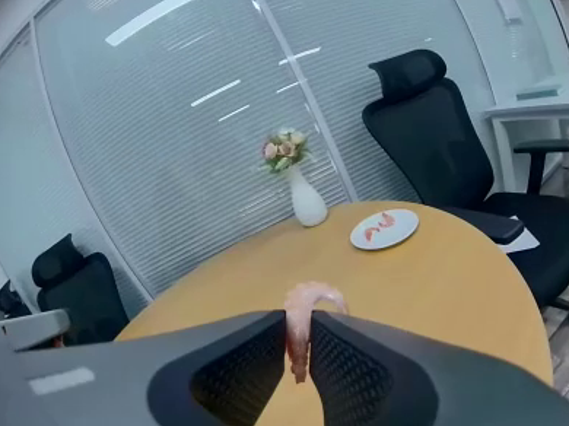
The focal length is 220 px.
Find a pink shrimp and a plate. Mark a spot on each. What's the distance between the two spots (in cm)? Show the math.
Pink shrimp: pixel (298, 350), depth: about 9.9 cm
Plate: pixel (385, 229), depth: about 47.5 cm
Offset in the image plane: about 19.5 cm
Depth offset = 47.5 - 9.9 = 37.6 cm
Distance = sqrt(offset in the image plane^2 + depth offset^2) = sqrt(19.5^2 + 37.6^2) = 42.4 cm
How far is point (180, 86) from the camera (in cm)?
79.3
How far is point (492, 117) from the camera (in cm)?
97.8
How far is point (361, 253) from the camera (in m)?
0.45
